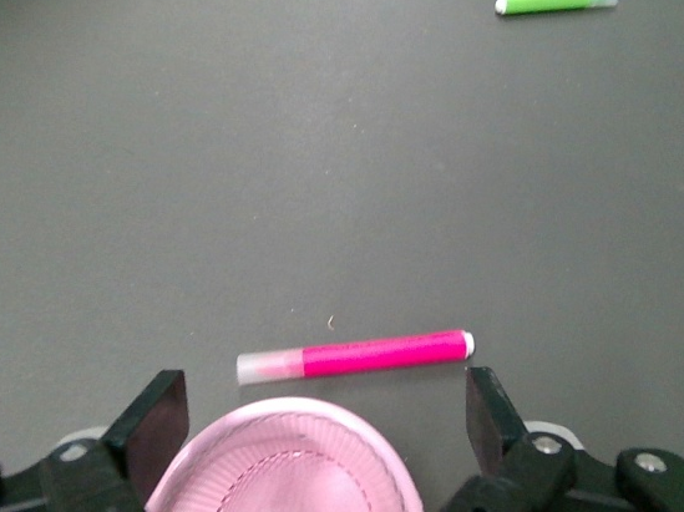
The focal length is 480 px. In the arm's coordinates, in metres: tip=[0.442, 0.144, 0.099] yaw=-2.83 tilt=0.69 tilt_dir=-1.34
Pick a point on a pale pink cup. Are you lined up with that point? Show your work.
Pale pink cup: pixel (287, 462)
Spot straight below the gripper: (328, 405)
Gap right in the image ≈ -0.020 m
Gap up in the image ≈ -0.008 m
Image right, in the arm's axes = (cos(yaw), sin(yaw)) = (cos(-2.83), sin(-2.83)) = (-0.952, -0.307)
Image up, in the arm's axes = (-sin(yaw), cos(yaw)) = (0.307, -0.952)
Move = gap right · image right + gap up · image up = -0.020 · (-0.952, -0.307) + (-0.008) · (0.307, -0.952) = (0.017, 0.014) m
Goal = tip + move = (0.442, 0.144) + (0.017, 0.014) = (0.459, 0.158) m
Distance to move = √(0.017² + 0.014²) = 0.022 m
Lined up (within 0.02 m)? 0.022 ≥ 0.02, so no
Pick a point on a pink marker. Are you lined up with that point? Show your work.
Pink marker: pixel (355, 356)
Spot straight below the gripper: (328, 405)
Gap right in the image ≈ 0.014 m
Gap up in the image ≈ 0.046 m
Image right, in the arm's axes = (cos(yaw), sin(yaw)) = (cos(-2.83), sin(-2.83)) = (-0.952, -0.307)
Image up, in the arm's axes = (-sin(yaw), cos(yaw)) = (0.307, -0.952)
Move = gap right · image right + gap up · image up = 0.014 · (-0.952, -0.307) + 0.046 · (0.307, -0.952) = (0.001, -0.048) m
Goal = tip + move = (0.442, 0.144) + (0.001, -0.048) = (0.443, 0.096) m
Distance to move = √(0.001² + (-0.048)²) = 0.048 m
Lined up (within 0.02 m)? 0.048 ≥ 0.02, so no
